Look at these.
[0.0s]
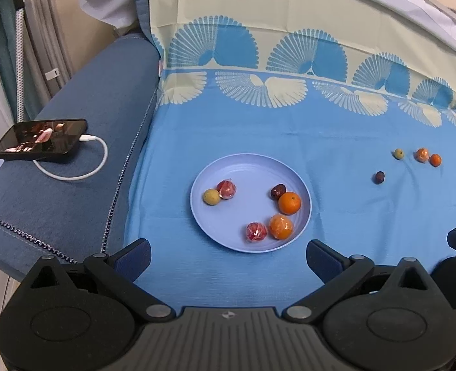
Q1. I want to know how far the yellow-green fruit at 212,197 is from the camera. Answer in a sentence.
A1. By my estimate, the yellow-green fruit at 212,197 is 39.0 centimetres from the camera.

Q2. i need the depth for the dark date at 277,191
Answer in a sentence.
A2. From the viewpoint of this photo, the dark date at 277,191 is 40.4 centimetres away.

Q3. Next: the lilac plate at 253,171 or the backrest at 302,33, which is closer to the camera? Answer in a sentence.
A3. Out of the lilac plate at 253,171 and the backrest at 302,33, closest to the camera is the lilac plate.

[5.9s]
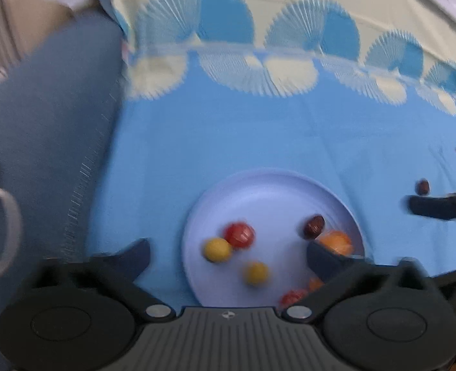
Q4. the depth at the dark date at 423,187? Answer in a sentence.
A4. The distance from the camera to the dark date at 423,187 comes out to 30.3 centimetres.

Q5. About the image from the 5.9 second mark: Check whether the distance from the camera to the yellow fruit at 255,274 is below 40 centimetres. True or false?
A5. true

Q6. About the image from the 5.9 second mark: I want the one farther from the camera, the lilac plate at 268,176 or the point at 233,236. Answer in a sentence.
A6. When the lilac plate at 268,176 and the point at 233,236 are compared by camera distance, the farther is the lilac plate at 268,176.

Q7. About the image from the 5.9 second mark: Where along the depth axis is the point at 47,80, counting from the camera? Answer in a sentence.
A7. The distance between the lens and the point at 47,80 is 21.8 centimetres.

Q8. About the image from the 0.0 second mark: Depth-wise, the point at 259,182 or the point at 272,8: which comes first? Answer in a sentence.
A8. From the camera's viewpoint, the closer of the point at 259,182 and the point at 272,8 is the point at 259,182.

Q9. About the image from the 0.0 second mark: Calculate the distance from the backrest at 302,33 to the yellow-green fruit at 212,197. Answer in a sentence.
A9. Measured point to point, the backrest at 302,33 and the yellow-green fruit at 212,197 are 56.7 centimetres apart.

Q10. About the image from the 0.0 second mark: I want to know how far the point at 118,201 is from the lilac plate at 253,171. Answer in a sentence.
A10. Between the point at 118,201 and the lilac plate at 253,171, the distance is 24.7 centimetres.

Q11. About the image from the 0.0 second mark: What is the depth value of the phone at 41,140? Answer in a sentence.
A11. In camera coordinates, the phone at 41,140 has a depth of 25.5 centimetres.

